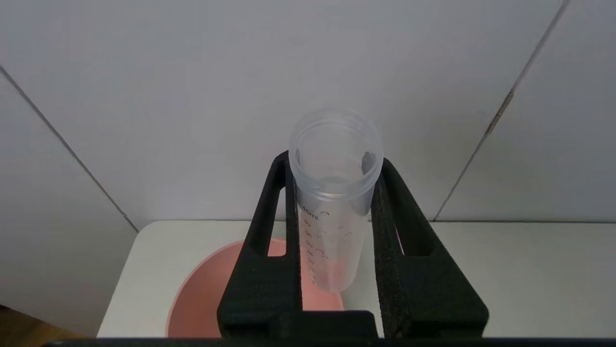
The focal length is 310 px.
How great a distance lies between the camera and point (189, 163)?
312mm

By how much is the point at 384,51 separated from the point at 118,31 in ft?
0.605

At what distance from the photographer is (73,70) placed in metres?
0.227

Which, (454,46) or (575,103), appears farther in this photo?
(575,103)

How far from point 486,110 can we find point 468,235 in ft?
0.613

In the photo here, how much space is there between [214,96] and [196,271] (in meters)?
0.160

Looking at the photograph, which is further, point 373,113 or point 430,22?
point 373,113

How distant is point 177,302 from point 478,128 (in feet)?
1.028

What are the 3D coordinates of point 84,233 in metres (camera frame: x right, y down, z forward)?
(-0.298, 0.084, 0.416)

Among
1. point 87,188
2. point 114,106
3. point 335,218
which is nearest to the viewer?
point 335,218

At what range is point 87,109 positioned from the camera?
0.836 feet

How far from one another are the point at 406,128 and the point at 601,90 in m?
0.156

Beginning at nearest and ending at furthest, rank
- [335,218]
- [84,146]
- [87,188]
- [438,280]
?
[438,280] < [335,218] < [84,146] < [87,188]

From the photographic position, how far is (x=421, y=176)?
33.8 cm

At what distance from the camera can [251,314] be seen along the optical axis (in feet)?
0.214

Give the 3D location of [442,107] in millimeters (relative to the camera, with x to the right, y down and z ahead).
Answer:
(119, -54, 265)

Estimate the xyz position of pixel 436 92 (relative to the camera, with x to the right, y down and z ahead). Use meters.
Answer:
(0.108, -0.064, 0.253)

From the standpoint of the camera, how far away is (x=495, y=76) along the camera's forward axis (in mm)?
242

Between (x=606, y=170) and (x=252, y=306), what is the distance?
43.1 centimetres

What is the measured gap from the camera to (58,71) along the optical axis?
22.7 cm

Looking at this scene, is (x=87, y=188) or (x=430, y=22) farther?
(x=87, y=188)

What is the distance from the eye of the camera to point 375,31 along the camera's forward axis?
0.212m

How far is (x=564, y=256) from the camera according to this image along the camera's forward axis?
0.371 meters
